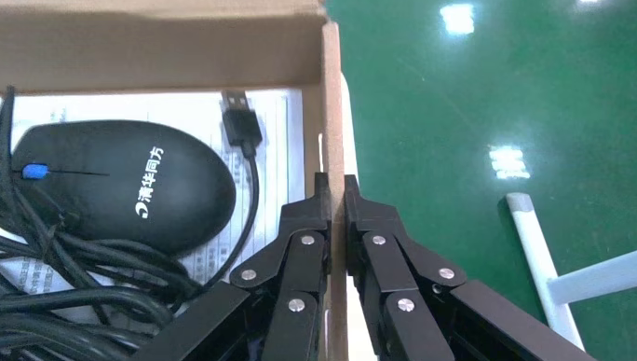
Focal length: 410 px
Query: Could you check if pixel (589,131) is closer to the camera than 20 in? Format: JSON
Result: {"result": false}
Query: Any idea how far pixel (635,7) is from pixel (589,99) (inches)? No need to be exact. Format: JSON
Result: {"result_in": 18}
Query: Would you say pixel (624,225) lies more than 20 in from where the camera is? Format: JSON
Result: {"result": true}
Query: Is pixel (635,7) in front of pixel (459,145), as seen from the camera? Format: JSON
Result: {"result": false}
